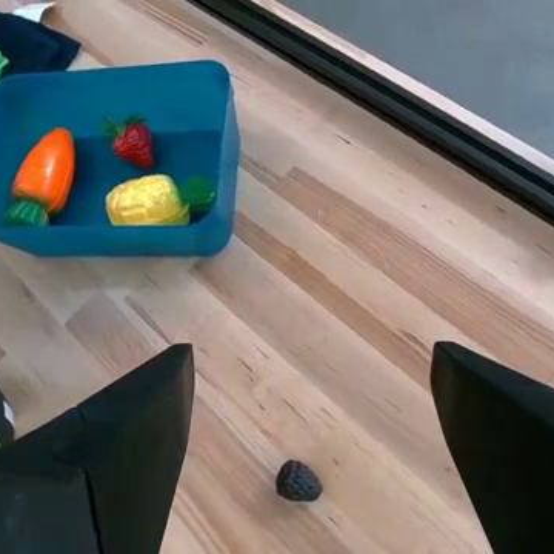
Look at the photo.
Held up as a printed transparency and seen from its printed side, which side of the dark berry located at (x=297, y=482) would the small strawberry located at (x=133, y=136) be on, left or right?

Left.

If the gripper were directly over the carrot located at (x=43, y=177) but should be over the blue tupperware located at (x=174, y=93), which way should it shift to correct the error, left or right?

Right.

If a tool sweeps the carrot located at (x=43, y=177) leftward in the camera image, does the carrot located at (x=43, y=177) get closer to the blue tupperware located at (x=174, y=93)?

No.

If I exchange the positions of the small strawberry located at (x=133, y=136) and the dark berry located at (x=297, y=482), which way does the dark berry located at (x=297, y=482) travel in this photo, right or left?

Left.

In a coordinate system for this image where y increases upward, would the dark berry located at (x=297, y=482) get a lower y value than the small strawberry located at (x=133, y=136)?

Yes.

